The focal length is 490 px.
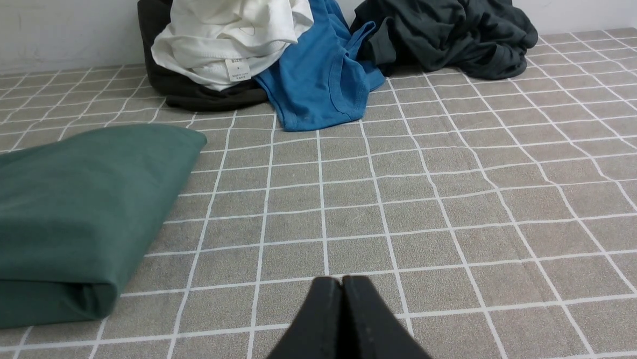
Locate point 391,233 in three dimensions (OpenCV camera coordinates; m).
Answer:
(0.056, 0.041, 0.372)

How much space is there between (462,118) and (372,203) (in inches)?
7.21

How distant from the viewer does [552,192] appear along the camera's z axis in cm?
40.2

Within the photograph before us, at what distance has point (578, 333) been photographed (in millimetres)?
282

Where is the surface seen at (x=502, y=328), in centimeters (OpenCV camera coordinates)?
(11.0, 8.9, 29.1)

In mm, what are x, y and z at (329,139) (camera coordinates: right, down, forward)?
(12, -41, 508)

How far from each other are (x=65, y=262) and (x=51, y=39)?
570 millimetres

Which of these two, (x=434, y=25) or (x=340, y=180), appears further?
(x=434, y=25)

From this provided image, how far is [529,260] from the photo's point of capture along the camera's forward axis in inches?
13.27

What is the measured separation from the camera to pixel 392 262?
34.6 centimetres

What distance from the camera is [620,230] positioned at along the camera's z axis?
1.161ft

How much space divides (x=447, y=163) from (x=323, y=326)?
1.265 ft

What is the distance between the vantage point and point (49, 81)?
28.33 inches

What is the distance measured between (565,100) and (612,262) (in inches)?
10.58

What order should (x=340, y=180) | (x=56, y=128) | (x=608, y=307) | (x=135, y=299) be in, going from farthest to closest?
1. (x=56, y=128)
2. (x=340, y=180)
3. (x=135, y=299)
4. (x=608, y=307)

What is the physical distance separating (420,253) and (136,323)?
0.652ft

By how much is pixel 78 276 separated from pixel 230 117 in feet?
0.995

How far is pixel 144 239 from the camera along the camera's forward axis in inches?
13.81

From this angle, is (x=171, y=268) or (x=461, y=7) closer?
(x=171, y=268)

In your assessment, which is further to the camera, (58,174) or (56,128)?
(56,128)

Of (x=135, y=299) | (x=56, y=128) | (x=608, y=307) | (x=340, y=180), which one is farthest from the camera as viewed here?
(x=56, y=128)

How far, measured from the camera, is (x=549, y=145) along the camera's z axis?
46.3 centimetres

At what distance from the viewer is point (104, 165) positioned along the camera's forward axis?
0.375 m
